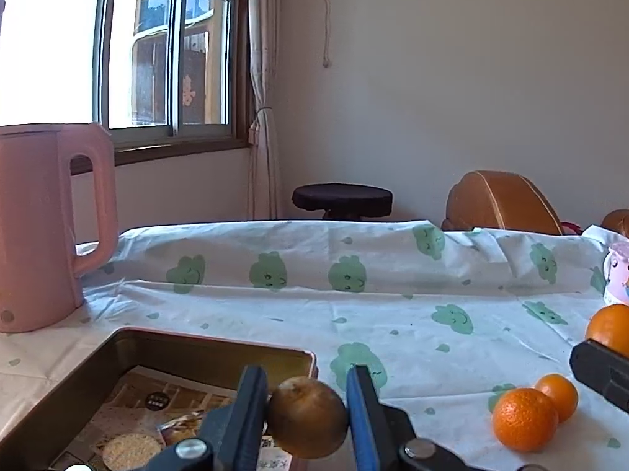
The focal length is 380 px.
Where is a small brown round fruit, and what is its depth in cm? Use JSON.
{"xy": [307, 417], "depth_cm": 10.6}
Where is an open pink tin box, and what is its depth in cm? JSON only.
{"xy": [217, 344], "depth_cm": 25.0}
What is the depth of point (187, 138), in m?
1.776
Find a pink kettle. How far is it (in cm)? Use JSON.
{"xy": [27, 224], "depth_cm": 30.5}
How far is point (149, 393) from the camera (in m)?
0.253
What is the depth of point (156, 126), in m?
1.586
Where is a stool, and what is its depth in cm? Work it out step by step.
Pixel: (341, 202)
Opposite edges: (292, 200), (392, 203)
Apparent size = sqrt((392 - 292)**2 + (203 - 200)**2) = 100 px
Actual size ~ 57.9 cm
Distance = focal length * actual size / apparent size = 380 * 57.9 / 100 = 220.0 cm
